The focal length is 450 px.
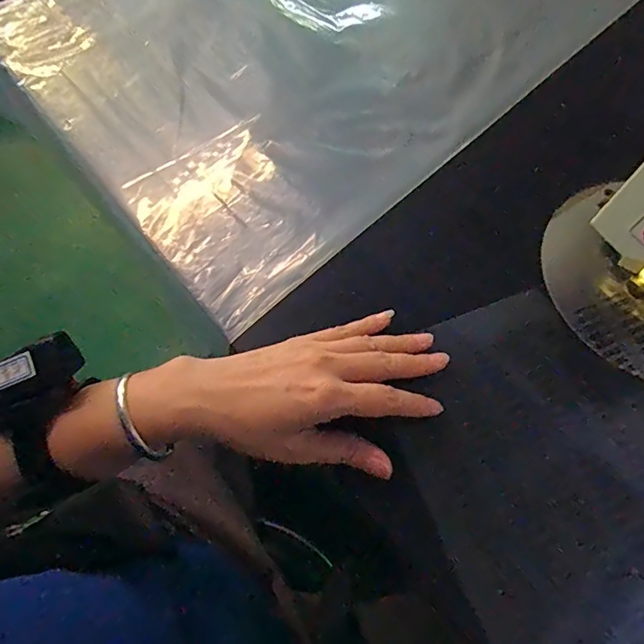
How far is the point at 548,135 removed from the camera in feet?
1.28

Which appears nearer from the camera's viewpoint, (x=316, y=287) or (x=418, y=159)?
(x=316, y=287)

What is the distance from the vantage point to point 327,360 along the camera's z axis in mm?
286

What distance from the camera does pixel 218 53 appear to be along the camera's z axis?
1.462ft

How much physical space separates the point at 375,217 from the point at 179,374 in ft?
0.65

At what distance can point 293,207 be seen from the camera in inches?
14.72

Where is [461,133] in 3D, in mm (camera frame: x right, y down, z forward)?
(131, -176, 398)

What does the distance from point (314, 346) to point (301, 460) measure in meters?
0.07

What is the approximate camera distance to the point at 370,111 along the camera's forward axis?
0.41 metres

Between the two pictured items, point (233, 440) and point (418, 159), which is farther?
point (418, 159)

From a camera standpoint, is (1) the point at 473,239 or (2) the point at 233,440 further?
(1) the point at 473,239

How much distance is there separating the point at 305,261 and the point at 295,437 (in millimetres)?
143

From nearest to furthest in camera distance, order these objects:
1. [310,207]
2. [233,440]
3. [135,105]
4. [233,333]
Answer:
[233,440] → [233,333] → [310,207] → [135,105]

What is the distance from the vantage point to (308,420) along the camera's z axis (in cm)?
27.4

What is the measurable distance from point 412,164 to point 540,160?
4.53 inches

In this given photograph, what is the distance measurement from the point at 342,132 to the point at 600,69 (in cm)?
26.4

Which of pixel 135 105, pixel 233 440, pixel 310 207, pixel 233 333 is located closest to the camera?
pixel 233 440

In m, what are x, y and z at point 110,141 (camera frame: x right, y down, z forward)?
(-0.209, -0.179, 0.434)

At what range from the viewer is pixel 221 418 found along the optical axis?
0.877 feet

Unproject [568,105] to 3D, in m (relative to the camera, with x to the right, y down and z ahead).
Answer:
(0.233, -0.204, 0.397)

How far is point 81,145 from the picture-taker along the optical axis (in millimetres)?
430

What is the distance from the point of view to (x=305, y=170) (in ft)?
1.27

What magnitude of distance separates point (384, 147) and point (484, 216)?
109 mm
